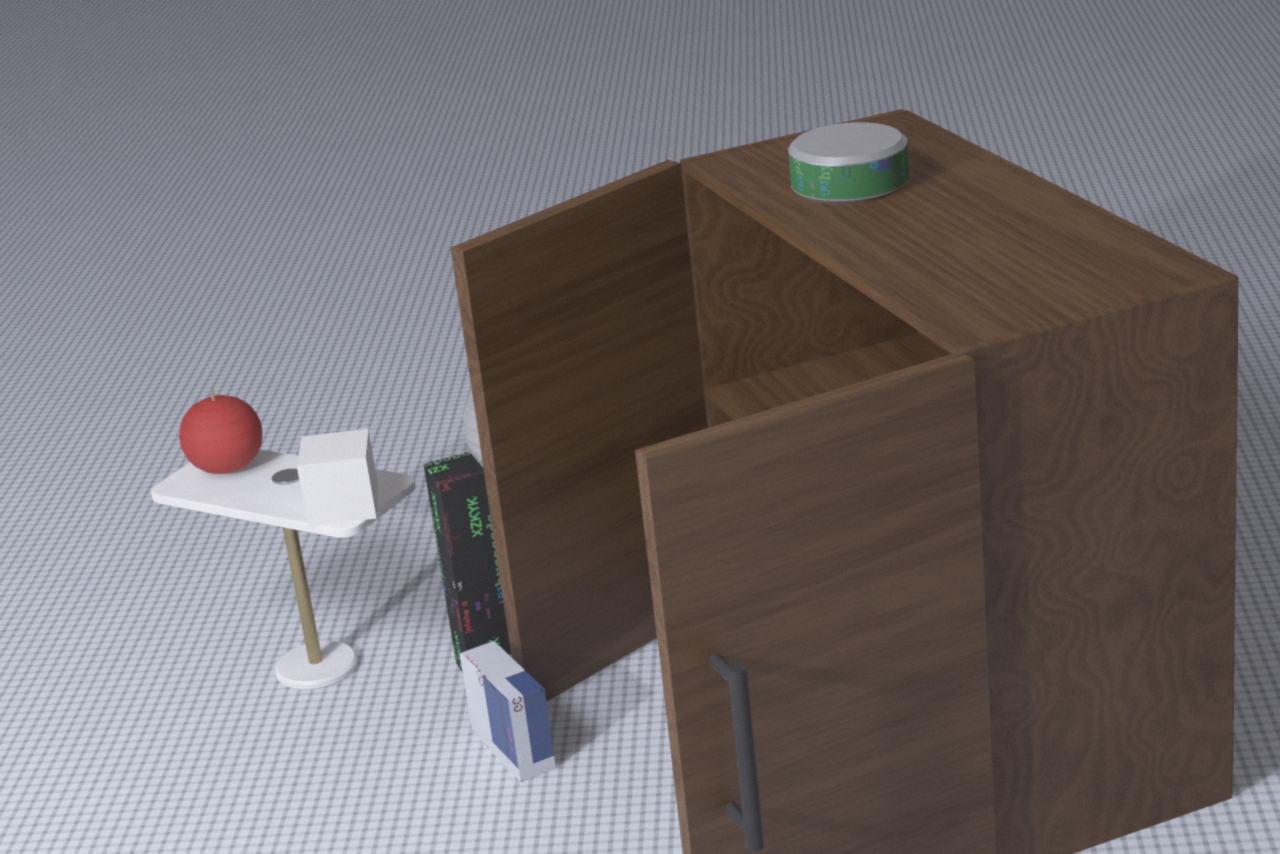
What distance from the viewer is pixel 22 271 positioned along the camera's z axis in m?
2.786

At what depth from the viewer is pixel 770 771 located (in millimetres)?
1345

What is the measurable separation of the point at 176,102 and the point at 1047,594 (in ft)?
7.629

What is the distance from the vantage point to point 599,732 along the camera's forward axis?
5.543 ft

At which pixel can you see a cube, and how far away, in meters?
(338, 477), 1.660 meters

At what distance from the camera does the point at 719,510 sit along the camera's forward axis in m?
1.261

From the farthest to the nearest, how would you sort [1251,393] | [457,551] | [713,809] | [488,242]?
[1251,393] > [457,551] > [488,242] > [713,809]

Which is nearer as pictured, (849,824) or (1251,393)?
(849,824)

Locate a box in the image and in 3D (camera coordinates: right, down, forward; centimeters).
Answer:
[466,553], at (-13.5, 9.8, 172.2)

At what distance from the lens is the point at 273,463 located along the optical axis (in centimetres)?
178.5

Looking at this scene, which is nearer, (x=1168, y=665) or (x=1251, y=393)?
(x=1168, y=665)

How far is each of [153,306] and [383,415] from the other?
493mm

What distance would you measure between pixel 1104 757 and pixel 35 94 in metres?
2.558

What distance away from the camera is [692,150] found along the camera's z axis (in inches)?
115.90

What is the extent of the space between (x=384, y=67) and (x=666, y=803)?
6.906 ft

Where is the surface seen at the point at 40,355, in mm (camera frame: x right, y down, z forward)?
(-683, -81, 2520)

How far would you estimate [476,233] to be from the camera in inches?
107.78

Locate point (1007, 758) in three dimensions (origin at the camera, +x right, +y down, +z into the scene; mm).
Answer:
(239, 216, 1440)

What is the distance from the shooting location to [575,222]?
1.627 metres
